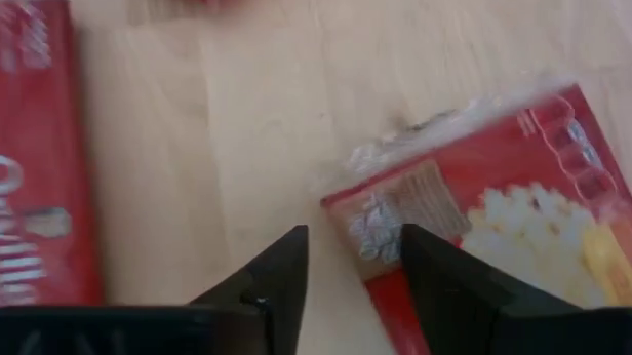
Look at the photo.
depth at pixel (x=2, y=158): 120 millimetres.
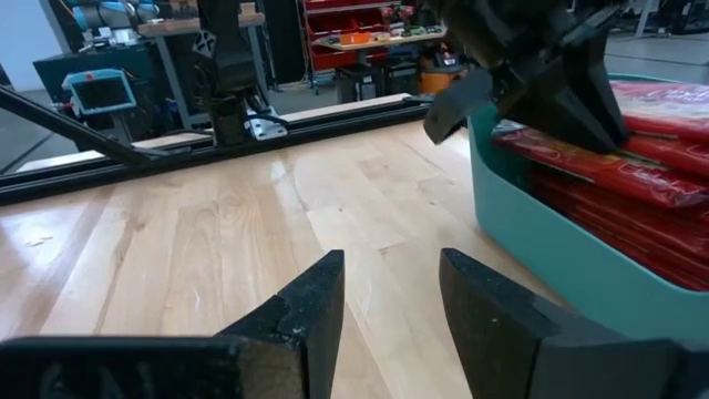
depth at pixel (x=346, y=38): 2830 millimetres.
